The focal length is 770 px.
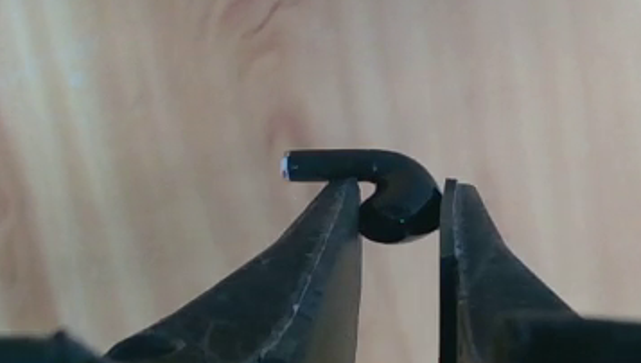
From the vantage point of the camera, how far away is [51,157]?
25.4 cm

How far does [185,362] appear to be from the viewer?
4.2 centimetres

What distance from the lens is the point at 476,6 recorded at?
30.4 centimetres

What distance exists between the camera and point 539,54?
32.0 cm

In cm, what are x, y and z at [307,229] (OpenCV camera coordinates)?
(-0.1, 0.7, 11.4)

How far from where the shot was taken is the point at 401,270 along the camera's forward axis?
0.097 meters

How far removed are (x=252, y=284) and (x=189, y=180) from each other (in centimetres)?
18.0

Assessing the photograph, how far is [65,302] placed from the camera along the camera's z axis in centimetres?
26.3

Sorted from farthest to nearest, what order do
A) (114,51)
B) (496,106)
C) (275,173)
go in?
(496,106) > (275,173) > (114,51)

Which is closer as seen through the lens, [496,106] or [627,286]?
[496,106]

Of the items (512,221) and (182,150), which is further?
(512,221)

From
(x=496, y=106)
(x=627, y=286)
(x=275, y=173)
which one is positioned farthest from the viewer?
(x=627, y=286)

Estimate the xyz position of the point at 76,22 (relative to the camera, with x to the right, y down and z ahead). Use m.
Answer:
(-0.076, -0.050, 0.249)

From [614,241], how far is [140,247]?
0.215 m

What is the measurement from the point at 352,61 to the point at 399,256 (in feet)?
0.629

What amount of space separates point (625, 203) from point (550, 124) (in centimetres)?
6.2

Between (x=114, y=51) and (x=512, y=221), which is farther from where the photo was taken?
(x=512, y=221)

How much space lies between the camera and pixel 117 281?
26.8 centimetres

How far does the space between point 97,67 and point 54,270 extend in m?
0.066

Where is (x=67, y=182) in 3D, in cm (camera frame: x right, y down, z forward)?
(-7.9, 0.0, 25.7)

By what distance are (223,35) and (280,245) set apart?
17.1 centimetres

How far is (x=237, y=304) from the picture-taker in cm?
9.0

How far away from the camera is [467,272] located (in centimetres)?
9.5
